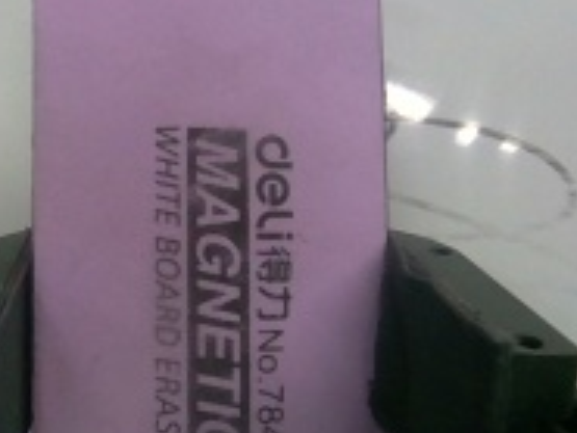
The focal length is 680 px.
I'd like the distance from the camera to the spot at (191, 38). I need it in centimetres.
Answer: 9.4cm
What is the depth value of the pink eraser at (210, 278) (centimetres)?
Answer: 9.1cm
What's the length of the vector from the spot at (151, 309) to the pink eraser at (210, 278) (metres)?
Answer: 0.009m
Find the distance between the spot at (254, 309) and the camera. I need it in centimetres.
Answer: 9.2cm
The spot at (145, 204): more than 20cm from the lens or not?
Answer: No
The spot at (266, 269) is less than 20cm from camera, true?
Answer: Yes
